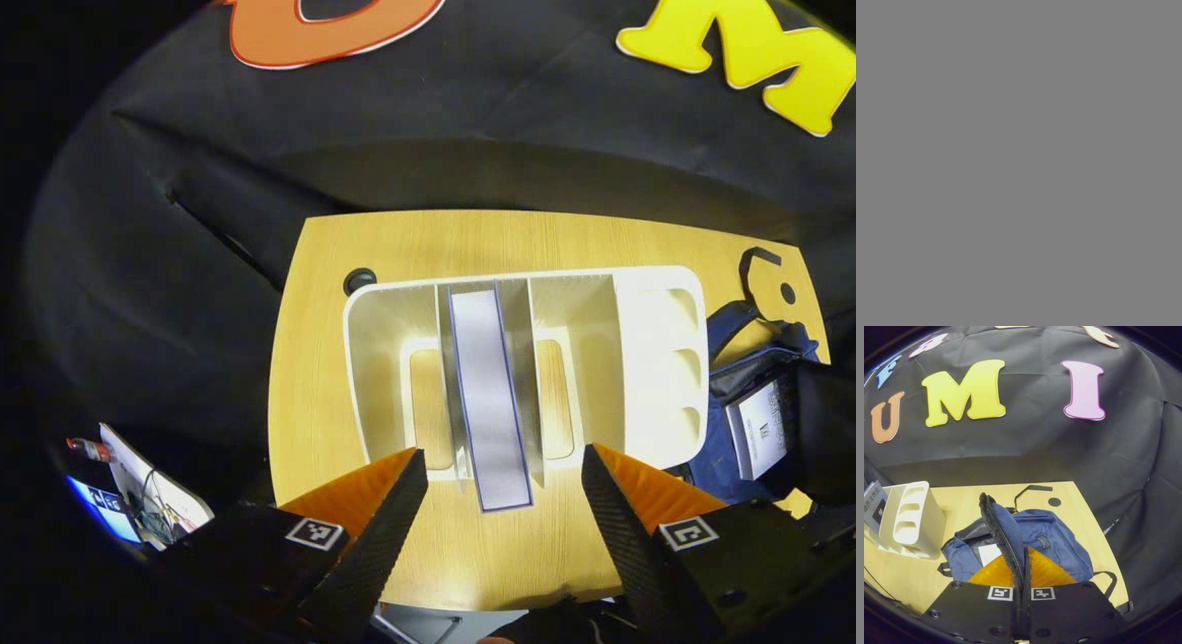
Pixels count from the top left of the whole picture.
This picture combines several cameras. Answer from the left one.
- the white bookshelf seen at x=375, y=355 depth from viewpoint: 34.4 cm
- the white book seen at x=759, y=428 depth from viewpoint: 26.2 cm
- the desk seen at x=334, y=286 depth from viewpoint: 48.1 cm
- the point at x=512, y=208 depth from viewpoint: 47.7 cm
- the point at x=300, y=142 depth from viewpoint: 36.3 cm
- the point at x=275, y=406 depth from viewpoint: 43.6 cm
